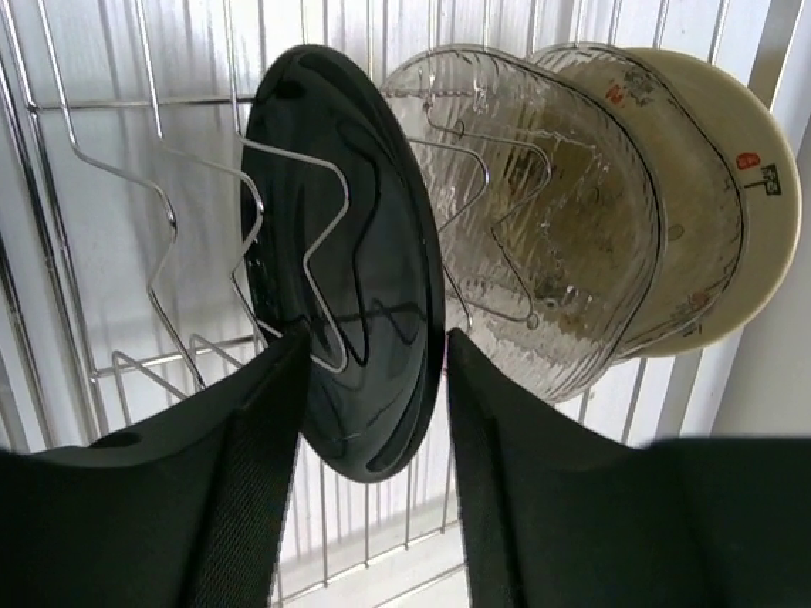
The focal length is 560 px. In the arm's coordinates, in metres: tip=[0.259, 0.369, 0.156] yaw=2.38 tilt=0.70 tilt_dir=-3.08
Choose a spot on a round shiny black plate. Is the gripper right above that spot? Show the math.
Round shiny black plate: pixel (351, 210)
Where the gripper would land: (279, 246)
Offset right in the picture ≈ 0.010 m
Offset up in the picture ≈ 0.025 m
Picture right, in the arm's axes = (cos(yaw), sin(yaw)) = (cos(2.38), sin(2.38)) = (-0.724, 0.690)
Picture up, in the arm's axes = (-sin(yaw), cos(yaw)) = (-0.690, -0.724)
Move = offset right × picture right + offset up × picture up = 0.010 × (-0.724, 0.690) + 0.025 × (-0.690, -0.724) = (-0.024, -0.011) m
Goal = tip + move = (0.259, 0.369) + (-0.024, -0.011) = (0.235, 0.358) m
Length of the move = √((-0.024)² + (-0.011)²) = 0.026 m
Lined up (within 0.02 m)? 0.026 ≥ 0.02, so no
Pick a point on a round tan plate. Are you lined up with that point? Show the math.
Round tan plate: pixel (769, 260)
Where the gripper would land: (279, 246)
Offset right in the picture ≈ 0.183 m
Offset up in the picture ≈ -0.009 m
Picture right, in the arm's axes = (cos(yaw), sin(yaw)) = (cos(2.38), sin(2.38)) = (-0.724, 0.690)
Picture up, in the arm's axes = (-sin(yaw), cos(yaw)) = (-0.690, -0.724)
Move = offset right × picture right + offset up × picture up = 0.183 × (-0.724, 0.690) + (-0.009) × (-0.690, -0.724) = (-0.126, 0.133) m
Goal = tip + move = (0.259, 0.369) + (-0.126, 0.133) = (0.133, 0.502) m
Length of the move = √((-0.126)² + 0.133²) = 0.183 m
Lined up (within 0.02 m)? 0.183 ≥ 0.02, so no
